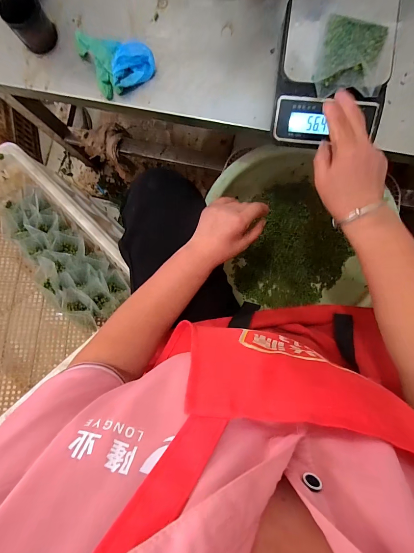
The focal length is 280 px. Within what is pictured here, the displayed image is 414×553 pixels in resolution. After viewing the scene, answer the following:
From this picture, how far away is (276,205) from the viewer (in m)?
0.634

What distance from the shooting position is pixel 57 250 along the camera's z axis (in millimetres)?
610

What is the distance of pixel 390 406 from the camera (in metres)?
0.223

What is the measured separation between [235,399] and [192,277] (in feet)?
0.637

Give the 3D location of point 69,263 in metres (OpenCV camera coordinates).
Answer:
(-0.286, -0.026, 0.580)

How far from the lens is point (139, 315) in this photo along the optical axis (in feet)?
1.175

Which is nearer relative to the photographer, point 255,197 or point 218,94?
point 218,94

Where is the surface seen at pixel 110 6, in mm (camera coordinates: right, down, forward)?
(-166, -464, 478)

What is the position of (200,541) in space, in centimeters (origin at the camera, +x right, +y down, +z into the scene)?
(-0.3, 12.2, 12.8)

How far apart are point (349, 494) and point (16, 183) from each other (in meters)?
0.804

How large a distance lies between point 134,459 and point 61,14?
68.5 centimetres

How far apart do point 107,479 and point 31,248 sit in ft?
1.983

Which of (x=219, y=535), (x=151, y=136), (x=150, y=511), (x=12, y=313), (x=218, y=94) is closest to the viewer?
(x=219, y=535)

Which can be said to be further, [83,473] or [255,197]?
[255,197]

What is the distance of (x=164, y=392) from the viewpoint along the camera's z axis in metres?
0.218

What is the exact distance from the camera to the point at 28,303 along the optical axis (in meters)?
0.650

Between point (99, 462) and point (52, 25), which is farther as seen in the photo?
point (52, 25)

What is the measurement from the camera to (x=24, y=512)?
140 millimetres

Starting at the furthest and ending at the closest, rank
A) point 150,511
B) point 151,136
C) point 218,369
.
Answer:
point 151,136 > point 218,369 > point 150,511

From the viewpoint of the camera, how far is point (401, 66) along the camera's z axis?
1.414 ft

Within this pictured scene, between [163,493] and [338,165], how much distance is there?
34.3 cm

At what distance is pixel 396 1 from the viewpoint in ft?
1.257

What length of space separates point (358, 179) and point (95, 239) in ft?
1.584
